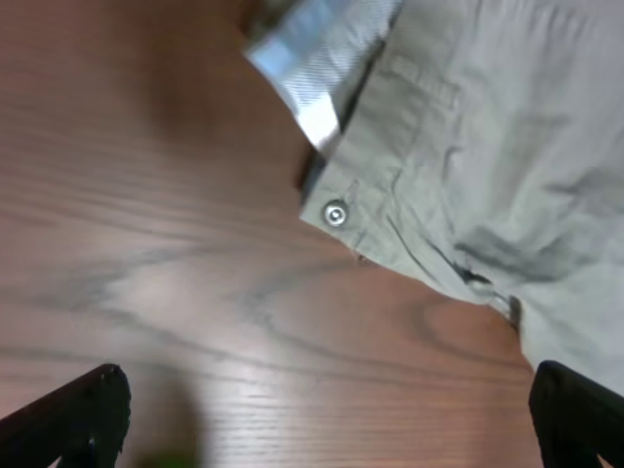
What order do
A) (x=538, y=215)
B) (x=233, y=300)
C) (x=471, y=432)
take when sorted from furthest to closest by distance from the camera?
(x=471, y=432) → (x=538, y=215) → (x=233, y=300)

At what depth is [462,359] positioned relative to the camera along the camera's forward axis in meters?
0.305

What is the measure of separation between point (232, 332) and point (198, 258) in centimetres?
5.1

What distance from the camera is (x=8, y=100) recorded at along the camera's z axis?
20.0 centimetres

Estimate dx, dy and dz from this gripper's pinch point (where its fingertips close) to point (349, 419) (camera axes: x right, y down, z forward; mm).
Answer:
(25, 96, 200)

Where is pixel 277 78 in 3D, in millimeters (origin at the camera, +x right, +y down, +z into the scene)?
(-17, -76, 207)

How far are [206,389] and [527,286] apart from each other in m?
0.221

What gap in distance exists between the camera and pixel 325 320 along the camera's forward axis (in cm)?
27.0

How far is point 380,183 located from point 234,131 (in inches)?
3.39

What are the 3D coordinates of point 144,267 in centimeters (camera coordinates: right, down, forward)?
(-9.2, 1.8, 23.5)

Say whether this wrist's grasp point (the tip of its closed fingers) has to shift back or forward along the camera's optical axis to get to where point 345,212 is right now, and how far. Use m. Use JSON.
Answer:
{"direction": "forward", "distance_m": 0.142}

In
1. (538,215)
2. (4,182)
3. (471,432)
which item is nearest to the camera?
(4,182)

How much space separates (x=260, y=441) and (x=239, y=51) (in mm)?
242

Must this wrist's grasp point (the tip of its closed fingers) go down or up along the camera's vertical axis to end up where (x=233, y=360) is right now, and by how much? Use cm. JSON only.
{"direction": "down", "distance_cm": 4.5}

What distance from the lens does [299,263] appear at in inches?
10.10

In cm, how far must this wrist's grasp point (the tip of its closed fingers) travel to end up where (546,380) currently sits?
4.9

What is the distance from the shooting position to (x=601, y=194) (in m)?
0.297

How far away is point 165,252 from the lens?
236 millimetres

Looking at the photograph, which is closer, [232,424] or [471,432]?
[232,424]

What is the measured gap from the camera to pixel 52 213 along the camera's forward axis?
0.217 m

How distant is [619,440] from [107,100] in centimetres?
23.1

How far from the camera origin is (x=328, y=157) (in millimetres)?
229

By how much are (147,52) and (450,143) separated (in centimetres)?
17.6

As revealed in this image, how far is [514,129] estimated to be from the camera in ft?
0.875

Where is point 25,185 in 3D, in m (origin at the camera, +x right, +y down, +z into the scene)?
(-0.142, -0.024, 0.211)

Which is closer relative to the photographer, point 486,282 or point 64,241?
point 64,241

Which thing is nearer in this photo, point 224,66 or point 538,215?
point 224,66
